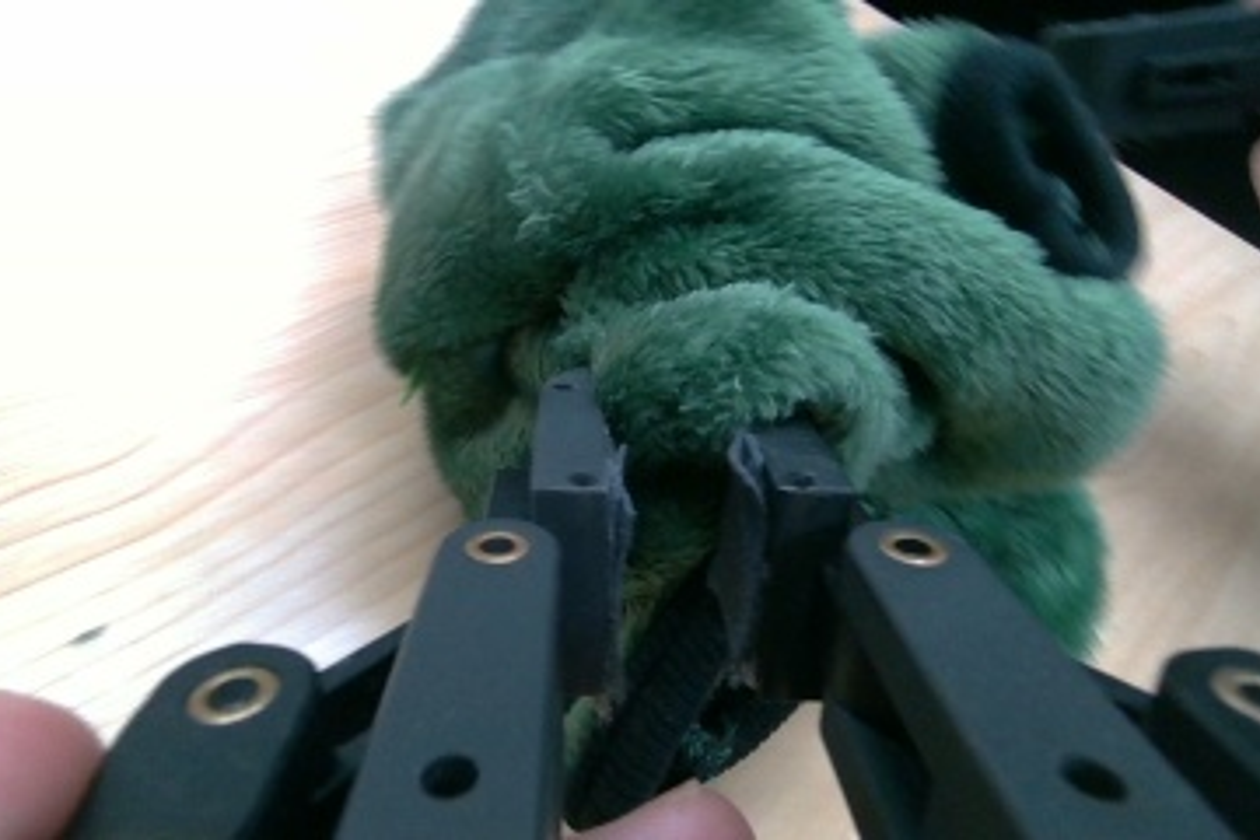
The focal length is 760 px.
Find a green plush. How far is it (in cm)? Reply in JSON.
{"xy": [768, 215], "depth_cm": 9.7}
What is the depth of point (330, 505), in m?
0.154
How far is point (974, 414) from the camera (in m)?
0.096
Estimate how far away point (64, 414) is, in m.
0.150
